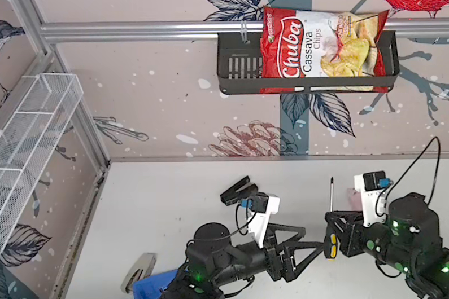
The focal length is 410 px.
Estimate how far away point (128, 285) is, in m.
0.946
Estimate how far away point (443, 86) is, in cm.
110.3
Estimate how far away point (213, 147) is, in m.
1.256
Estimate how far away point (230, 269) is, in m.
0.686
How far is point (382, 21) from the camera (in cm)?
87.6
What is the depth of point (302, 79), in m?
0.904
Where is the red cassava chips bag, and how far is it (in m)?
(296, 44), 0.893 m
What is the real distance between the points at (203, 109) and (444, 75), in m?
0.651
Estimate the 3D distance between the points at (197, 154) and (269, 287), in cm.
51.2
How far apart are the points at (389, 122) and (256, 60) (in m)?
0.456
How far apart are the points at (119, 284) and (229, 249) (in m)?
0.454
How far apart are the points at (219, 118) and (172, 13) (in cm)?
31.8
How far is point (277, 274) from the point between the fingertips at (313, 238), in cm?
10.7
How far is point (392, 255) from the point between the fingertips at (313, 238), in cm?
15.4
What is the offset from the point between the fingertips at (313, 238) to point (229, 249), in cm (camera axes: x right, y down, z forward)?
-13.9, 0.3, -12.4
